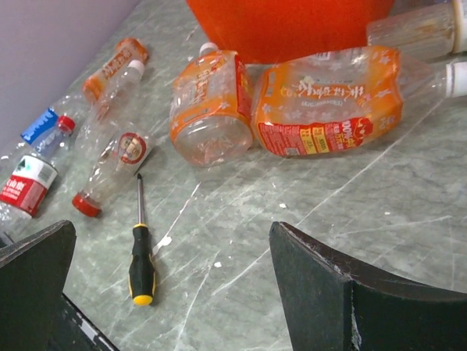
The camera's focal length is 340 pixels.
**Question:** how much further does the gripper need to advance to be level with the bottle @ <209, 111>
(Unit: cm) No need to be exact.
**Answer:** 23 cm.

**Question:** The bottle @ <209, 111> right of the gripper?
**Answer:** Yes.

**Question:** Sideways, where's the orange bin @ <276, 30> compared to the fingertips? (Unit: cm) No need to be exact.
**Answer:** Right 12 cm.

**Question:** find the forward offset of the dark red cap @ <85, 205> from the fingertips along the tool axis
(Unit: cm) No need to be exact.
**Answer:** 20 cm.

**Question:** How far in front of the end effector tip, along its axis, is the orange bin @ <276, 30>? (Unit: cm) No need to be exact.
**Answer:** 36 cm.

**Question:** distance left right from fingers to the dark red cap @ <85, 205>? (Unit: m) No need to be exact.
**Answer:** Left 0.14 m.

